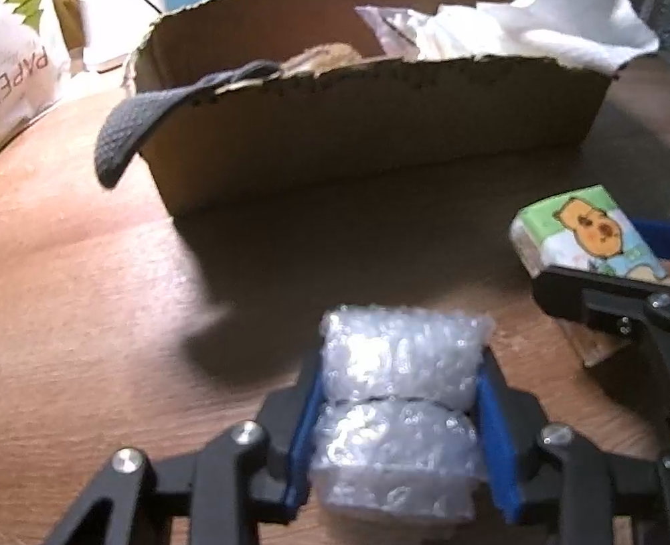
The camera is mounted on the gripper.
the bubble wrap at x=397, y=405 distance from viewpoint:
0.091 m
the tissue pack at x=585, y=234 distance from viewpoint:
0.132 m
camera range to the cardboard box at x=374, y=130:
0.176 m
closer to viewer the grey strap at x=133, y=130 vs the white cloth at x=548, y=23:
the grey strap
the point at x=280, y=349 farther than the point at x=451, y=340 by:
0.045 m
